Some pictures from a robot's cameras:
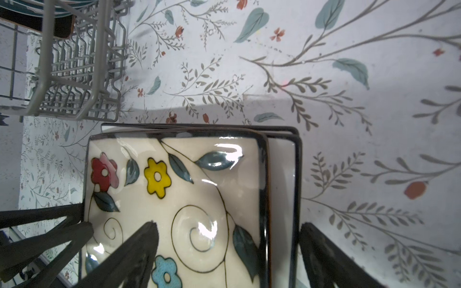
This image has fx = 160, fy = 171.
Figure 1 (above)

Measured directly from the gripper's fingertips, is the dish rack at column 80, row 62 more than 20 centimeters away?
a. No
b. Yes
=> b
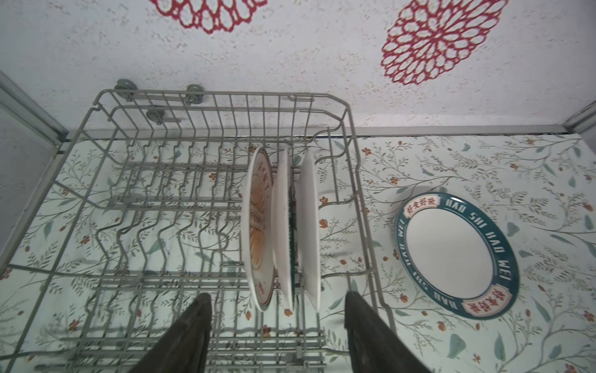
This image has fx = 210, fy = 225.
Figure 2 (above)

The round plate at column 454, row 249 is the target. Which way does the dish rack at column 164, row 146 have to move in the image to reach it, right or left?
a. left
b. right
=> b
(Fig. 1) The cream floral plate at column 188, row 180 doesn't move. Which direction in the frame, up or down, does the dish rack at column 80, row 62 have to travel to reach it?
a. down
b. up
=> a
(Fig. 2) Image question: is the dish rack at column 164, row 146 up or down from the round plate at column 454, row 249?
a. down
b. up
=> b
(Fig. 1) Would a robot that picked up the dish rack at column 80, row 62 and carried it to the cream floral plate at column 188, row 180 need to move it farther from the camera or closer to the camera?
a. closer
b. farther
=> a
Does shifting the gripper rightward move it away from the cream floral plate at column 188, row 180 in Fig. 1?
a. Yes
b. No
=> a
